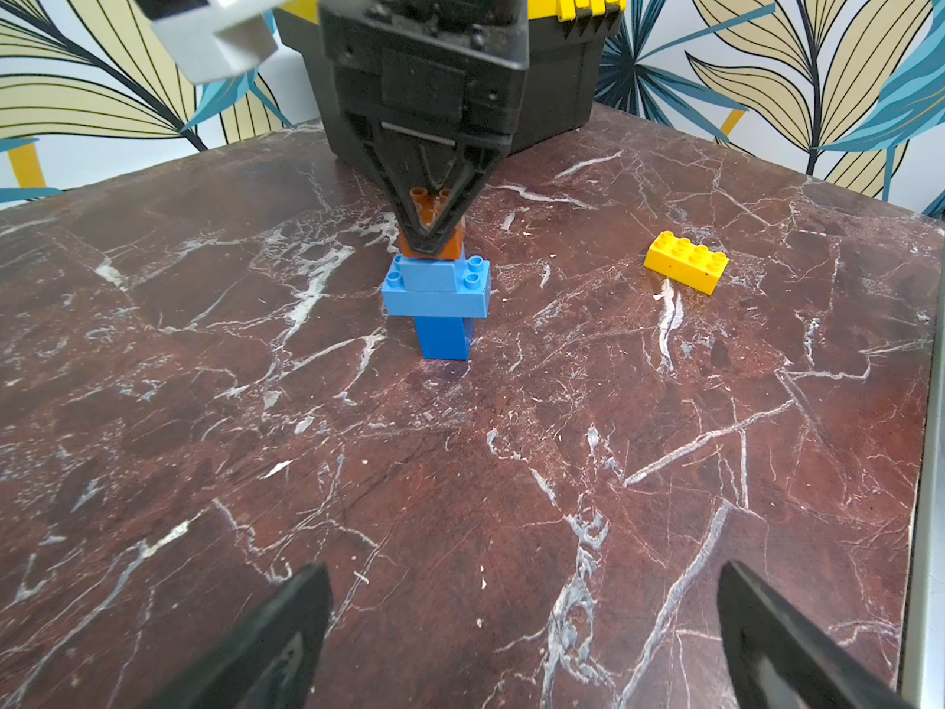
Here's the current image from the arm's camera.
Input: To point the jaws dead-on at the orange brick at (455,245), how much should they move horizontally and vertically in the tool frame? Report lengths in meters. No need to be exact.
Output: left: 0.04 m / up: 0.04 m
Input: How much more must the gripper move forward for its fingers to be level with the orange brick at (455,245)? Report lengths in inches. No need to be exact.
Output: roughly 6 in
